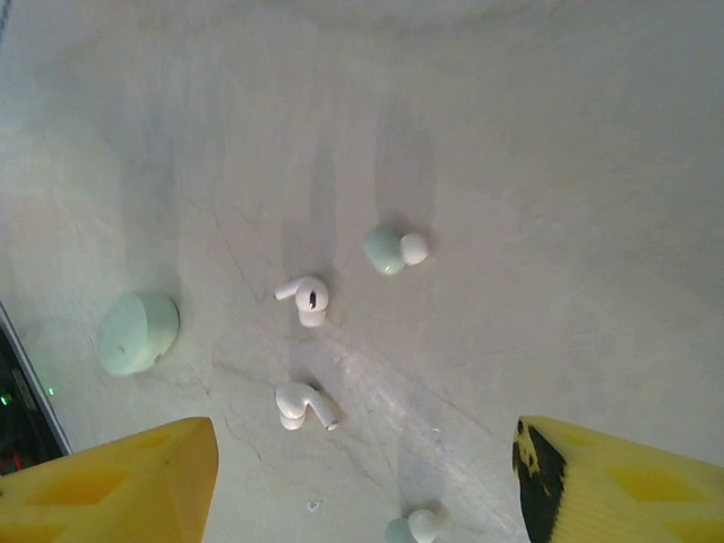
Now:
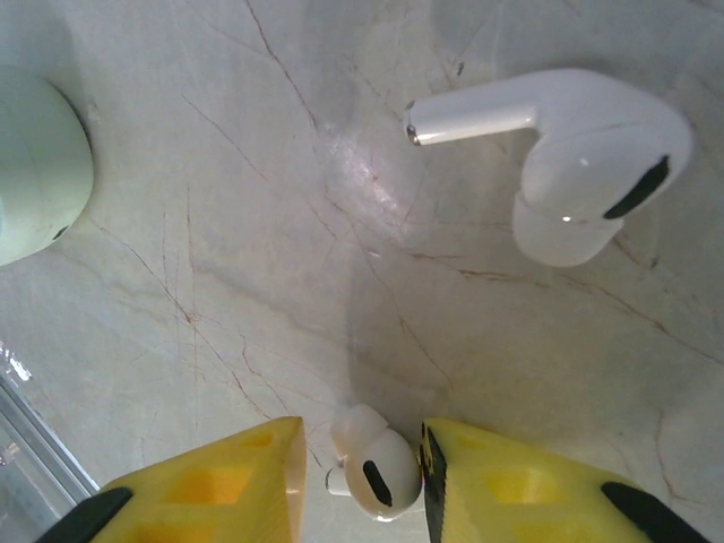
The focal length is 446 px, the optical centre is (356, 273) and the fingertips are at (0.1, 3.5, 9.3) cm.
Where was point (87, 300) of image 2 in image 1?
[159, 399]
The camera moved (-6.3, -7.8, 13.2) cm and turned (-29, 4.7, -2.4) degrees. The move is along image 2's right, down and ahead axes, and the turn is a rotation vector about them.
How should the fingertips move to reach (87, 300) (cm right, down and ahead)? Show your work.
In image 1: (159, 399)
Lens distortion: small
Corrected for the turn = (159, 399) rotated by (29, -4.7, 2.4) degrees = (114, 159)
Shift in y = 159 - 300 = -141 px
Pixels from centre = 159 - 273 = -114 px
Depth = (focal length * move down - pixels from centre * move ahead) / shift = (446 * (-7.8) - (-114) * 13.2) / (-141) = (-3478.8 - (-1504.8)) / (-141) = -1974 / (-141) = 14.0 cm
Right of the camera = (x - centre x) * depth / focal length = (87 - 356) * 14.0 / 446 = -8.4 cm
Down from the camera = (y - centre y) * depth / focal length = (300 - 273) * 14.0 / 446 = 0.8 cm
Offset = (right, down, depth) - fingertips = (-8.4, 0.8, 14.0) - (0.1, 3.5, 9.3) = (-8.5, -2.7, 4.7) cm
Between the fingers? no
